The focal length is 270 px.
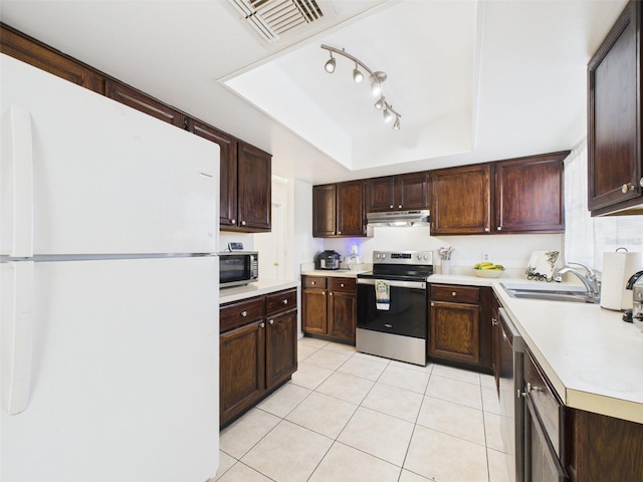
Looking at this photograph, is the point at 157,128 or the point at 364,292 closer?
the point at 157,128

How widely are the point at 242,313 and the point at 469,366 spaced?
7.51 ft

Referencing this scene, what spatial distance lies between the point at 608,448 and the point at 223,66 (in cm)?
202

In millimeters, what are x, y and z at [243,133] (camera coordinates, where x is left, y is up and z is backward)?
(637, 884, -2225)

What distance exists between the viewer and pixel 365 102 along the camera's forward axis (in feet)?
8.07

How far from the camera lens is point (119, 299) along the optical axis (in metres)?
0.95

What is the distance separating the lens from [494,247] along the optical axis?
3057 millimetres

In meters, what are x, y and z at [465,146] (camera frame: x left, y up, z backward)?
(-1.36, 0.90, -2.56)

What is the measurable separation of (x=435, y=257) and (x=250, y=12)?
117 inches

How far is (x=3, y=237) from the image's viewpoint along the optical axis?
0.71 metres

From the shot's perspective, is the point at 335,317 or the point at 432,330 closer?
the point at 432,330

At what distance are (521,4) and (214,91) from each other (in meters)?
1.54

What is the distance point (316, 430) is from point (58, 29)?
255 centimetres

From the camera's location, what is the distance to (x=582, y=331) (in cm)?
110

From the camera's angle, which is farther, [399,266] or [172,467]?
[399,266]

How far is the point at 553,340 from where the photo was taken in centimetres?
100

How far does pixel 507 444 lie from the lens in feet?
4.63

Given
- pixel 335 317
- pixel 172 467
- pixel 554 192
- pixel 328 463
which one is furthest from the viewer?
pixel 335 317

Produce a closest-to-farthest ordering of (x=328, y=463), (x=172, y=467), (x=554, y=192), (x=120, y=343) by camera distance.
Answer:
(x=120, y=343) → (x=172, y=467) → (x=328, y=463) → (x=554, y=192)

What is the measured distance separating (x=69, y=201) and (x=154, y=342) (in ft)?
1.89

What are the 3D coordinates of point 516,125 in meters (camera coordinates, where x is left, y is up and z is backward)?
(-1.44, 0.85, -2.00)

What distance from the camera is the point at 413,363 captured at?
2.81 metres

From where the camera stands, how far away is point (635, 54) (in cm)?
96
